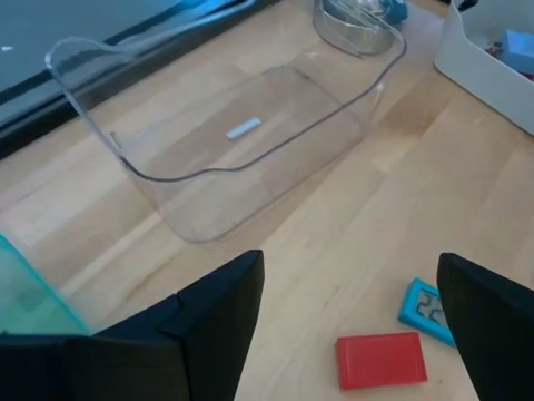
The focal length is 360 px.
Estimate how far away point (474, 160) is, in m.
0.395
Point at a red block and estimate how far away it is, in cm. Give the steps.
Position in the image: (381, 360)
Edges: (338, 364), (422, 355)
Span in the image = √((422 - 338)² + (364 - 355)²) = 84 px
True span ≈ 6.2 cm
Distance = focal length × true span / span in the image = 360 × 6.2 / 84 = 26.6 cm
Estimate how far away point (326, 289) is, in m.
0.299
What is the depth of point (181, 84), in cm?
41.0
